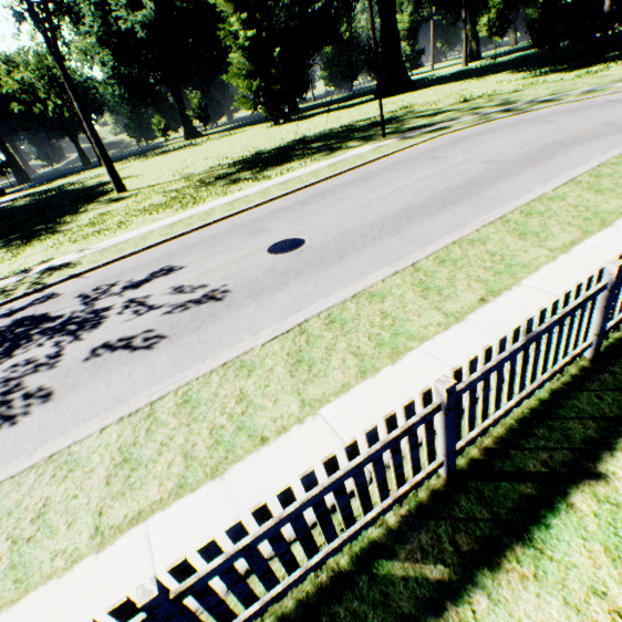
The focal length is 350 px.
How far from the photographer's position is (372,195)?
12111 mm

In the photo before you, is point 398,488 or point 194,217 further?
point 194,217

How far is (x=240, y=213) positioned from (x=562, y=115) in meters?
14.4

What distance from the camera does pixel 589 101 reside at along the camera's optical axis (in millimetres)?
16638

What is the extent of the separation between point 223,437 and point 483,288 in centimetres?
472

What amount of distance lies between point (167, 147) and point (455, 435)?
246 ft

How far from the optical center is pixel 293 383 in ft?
16.6

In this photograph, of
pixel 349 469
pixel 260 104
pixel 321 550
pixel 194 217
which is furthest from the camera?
pixel 260 104

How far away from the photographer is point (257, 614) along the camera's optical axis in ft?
9.09

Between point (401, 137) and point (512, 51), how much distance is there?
2788 inches

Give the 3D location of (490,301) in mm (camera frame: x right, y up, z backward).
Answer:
(2851, 144, -5639)

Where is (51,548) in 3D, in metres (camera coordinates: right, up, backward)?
(-2.80, -2.56, -3.76)

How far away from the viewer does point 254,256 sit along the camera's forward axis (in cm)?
988

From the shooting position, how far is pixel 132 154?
75.7 meters

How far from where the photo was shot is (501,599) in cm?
269

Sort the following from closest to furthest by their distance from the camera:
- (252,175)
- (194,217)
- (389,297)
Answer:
(389,297)
(194,217)
(252,175)

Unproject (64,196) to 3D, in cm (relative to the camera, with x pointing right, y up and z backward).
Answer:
(-2450, 1136, -3525)

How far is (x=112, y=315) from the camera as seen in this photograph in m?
8.69

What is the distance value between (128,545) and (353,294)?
16.2 ft

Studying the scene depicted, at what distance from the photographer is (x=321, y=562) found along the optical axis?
2975 millimetres

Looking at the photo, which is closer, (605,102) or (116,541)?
(116,541)

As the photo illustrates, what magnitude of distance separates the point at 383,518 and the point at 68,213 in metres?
29.6

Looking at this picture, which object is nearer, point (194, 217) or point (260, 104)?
point (194, 217)
